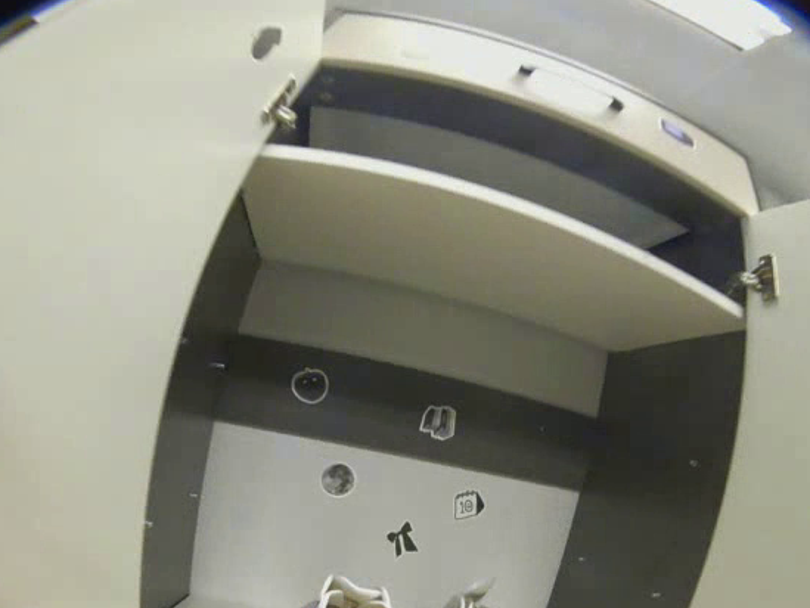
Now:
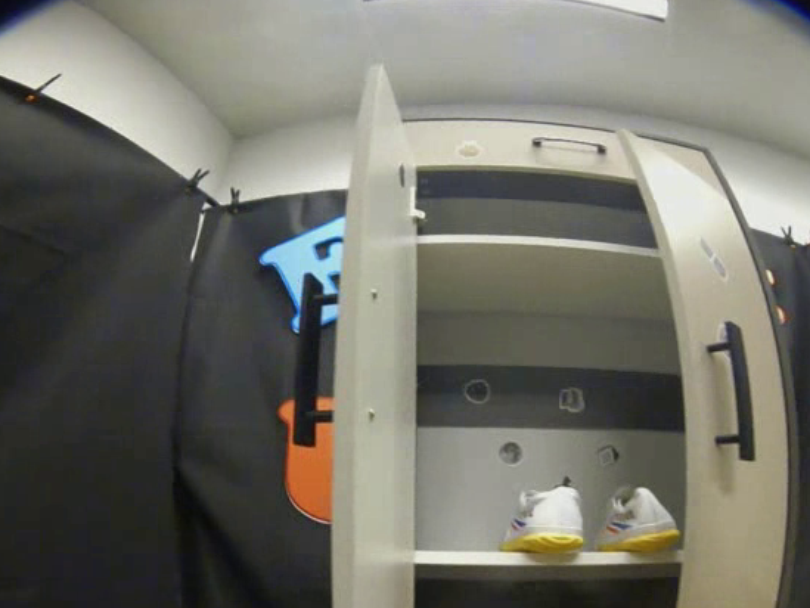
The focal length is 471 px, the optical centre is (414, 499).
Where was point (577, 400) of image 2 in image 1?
[446, 424]
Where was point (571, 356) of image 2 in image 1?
[456, 360]
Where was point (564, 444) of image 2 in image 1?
[414, 480]
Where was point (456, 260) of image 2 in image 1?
[325, 190]
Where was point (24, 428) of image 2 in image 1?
out of view
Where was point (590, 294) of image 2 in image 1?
[513, 283]
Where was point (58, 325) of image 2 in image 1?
out of view
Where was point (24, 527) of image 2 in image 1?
out of view
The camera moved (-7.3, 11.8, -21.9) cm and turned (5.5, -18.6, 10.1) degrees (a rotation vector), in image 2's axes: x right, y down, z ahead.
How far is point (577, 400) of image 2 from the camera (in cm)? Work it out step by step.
In image 1: (446, 424)
Lens distortion: too large to triangulate
Depth ≈ 76.3 cm
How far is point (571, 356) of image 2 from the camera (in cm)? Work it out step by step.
In image 1: (456, 360)
Lens distortion: too large to triangulate
Depth ≈ 76.3 cm
